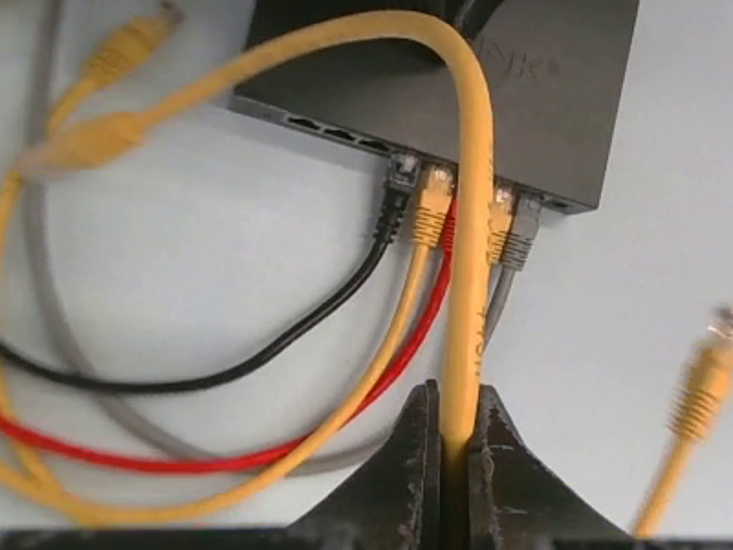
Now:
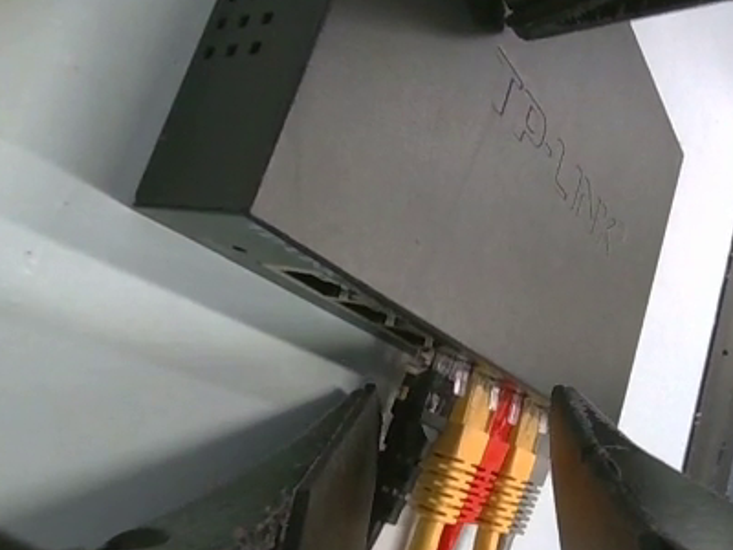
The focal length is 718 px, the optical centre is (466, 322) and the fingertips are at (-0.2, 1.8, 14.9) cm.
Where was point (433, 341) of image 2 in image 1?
[392, 148]
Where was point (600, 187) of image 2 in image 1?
[510, 42]
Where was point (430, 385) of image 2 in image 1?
[393, 168]
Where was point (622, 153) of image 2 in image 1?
[539, 22]
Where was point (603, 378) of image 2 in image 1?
[564, 166]
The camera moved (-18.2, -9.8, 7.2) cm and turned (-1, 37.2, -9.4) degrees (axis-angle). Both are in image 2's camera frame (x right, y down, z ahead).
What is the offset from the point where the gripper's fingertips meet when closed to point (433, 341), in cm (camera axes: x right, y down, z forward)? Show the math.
Same point in image 1: (392, 148)
Lens distortion: small
Corrected for the turn = (392, 148) rotated by (1, -37.2, 9.4) degrees = (-155, 11)
Shift in x = -155 - 433 = -588 px
Pixels from centre = -155 - 466 = -621 px
Depth = (focal length · move right - pixels from centre · move ahead) / shift = (718 · (-18.2) - (-621) · 7.2) / (-588) = (-13067.6 - (-4471.2)) / (-588) = -8596.4 / (-588) = 14.6 cm
Right of the camera = (x - centre x) · depth / focal length = (433 - 466) · 14.6 / 718 = -0.7 cm
Down from the camera = (y - centre y) · depth / focal length = (341 - 322) · 14.6 / 718 = 0.4 cm
Offset = (right, down, depth) - fingertips = (-0.7, 0.4, 14.6) - (-0.2, 1.8, 14.9) = (-0.5, -1.4, -0.3) cm
Would closing now pinch that exact spot? maybe
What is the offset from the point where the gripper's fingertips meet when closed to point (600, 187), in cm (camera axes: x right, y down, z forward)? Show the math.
Same point in image 1: (510, 42)
Lens distortion: small
Corrected for the turn = (510, 42) rotated by (1, -37.2, 9.4) degrees = (50, -54)
Shift in x = 50 - 600 = -550 px
Pixels from centre = 50 - 466 = -416 px
Depth = (focal length · move right - pixels from centre · move ahead) / shift = (718 · (-18.2) - (-416) · 7.2) / (-550) = (-13067.6 - (-2995.2)) / (-550) = -10072.4 / (-550) = 18.3 cm
Right of the camera = (x - centre x) · depth / focal length = (600 - 466) · 18.3 / 718 = 3.4 cm
Down from the camera = (y - centre y) · depth / focal length = (187 - 322) · 18.3 / 718 = -3.4 cm
Offset = (right, down, depth) - fingertips = (3.4, -3.4, 18.3) - (-0.2, 1.8, 14.9) = (3.6, -5.2, 3.4) cm
Would closing now pinch that exact spot? no
